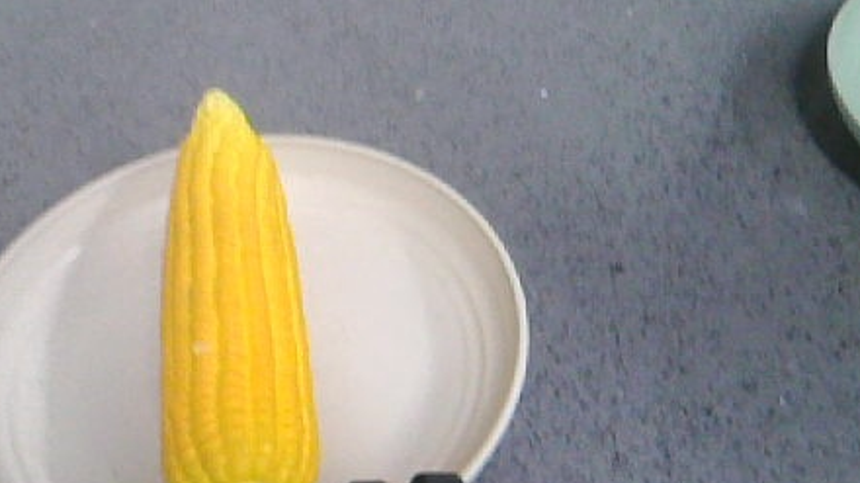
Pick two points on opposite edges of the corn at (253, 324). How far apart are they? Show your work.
Real span ≈ 4.5 cm
Endpoints: (163, 324), (303, 324)
Apparent span = 303 − 163 = 140 px
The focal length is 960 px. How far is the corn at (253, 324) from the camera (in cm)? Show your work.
Depth = focal length × real span ÷ apparent span = 960 × 4.5 ÷ 140 = 30.9 cm
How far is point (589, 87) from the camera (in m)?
0.451
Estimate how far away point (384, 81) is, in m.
0.461
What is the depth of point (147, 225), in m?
0.388
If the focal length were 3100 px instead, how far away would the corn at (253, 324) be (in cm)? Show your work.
Depth = focal length × real span ÷ apparent span = 3100 × 4.5 ÷ 140 = 99.6 cm
